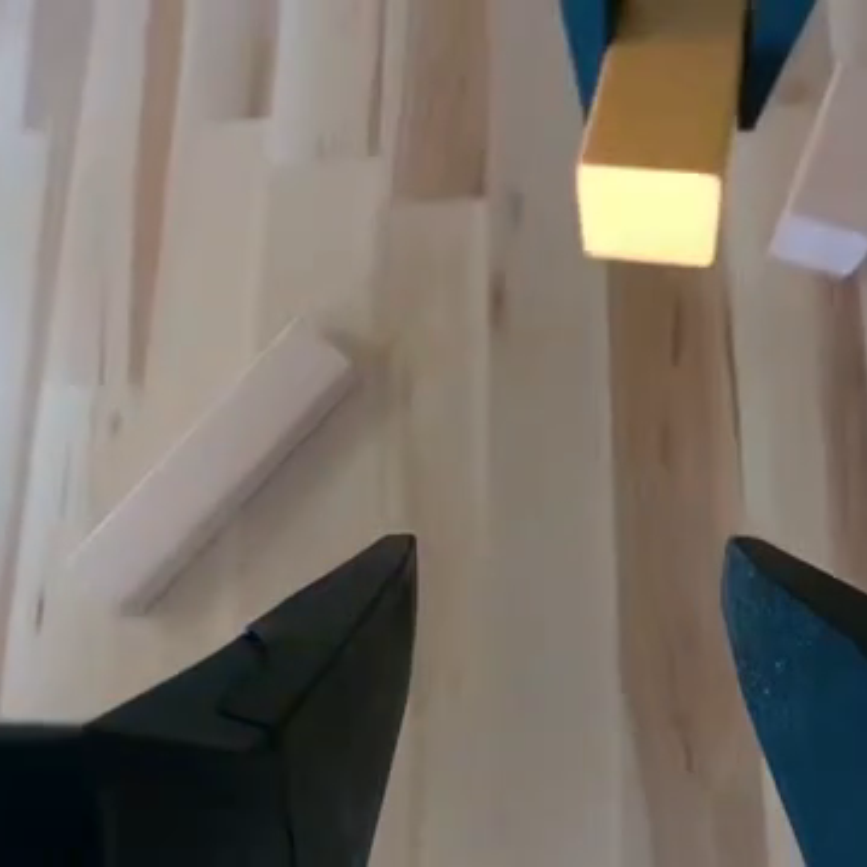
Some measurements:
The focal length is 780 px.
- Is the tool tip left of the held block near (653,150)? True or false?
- True.
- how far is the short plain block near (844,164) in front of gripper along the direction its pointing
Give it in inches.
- Roughly 6.8 in.
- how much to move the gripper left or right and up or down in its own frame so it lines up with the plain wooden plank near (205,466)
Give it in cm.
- Left: 11.9 cm; down: 4.7 cm.
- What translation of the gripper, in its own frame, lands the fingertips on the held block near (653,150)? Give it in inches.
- Right: 0.7 in; up: 2.2 in; forward: 2.7 in.
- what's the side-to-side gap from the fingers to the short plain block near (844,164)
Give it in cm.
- Right: 9.8 cm.
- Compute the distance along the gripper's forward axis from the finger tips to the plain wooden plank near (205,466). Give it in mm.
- Roughly 160 mm.
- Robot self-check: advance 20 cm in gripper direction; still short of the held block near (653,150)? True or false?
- False.
